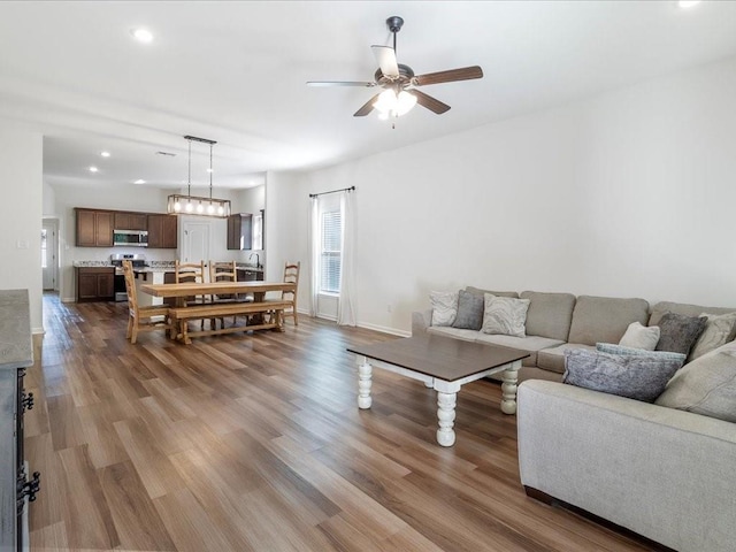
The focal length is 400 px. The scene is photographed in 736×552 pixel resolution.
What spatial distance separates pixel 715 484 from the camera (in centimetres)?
141

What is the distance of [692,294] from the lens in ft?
10.9

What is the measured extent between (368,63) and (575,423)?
9.62 feet

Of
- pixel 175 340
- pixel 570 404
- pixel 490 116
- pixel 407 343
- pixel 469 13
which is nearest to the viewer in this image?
pixel 570 404

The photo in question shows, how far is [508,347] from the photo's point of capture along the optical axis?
343 cm

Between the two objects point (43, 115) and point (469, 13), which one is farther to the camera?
point (43, 115)

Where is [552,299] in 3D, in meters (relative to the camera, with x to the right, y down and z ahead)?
(1.84, 0.23, 3.95)

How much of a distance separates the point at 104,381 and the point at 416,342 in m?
2.84

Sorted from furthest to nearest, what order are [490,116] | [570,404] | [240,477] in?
[490,116]
[240,477]
[570,404]

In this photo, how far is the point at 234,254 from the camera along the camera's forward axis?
33.7 feet

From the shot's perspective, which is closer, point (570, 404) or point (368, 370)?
point (570, 404)

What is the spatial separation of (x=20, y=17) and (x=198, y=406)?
2946 mm

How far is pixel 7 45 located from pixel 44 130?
2.54 meters

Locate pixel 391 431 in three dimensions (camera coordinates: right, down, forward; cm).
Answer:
(16, 106, 269)

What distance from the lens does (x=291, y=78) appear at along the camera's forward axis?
3.49 m

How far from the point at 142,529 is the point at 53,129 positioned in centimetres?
538

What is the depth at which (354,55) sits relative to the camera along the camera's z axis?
308 centimetres

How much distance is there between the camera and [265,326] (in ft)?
19.5

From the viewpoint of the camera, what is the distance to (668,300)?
3.45 meters

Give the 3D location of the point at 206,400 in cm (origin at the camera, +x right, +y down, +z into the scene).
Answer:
(-129, 100, 317)

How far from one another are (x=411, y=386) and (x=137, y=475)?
2.20m

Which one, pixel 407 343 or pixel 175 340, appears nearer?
pixel 407 343

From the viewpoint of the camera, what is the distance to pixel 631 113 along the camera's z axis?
3.63 m
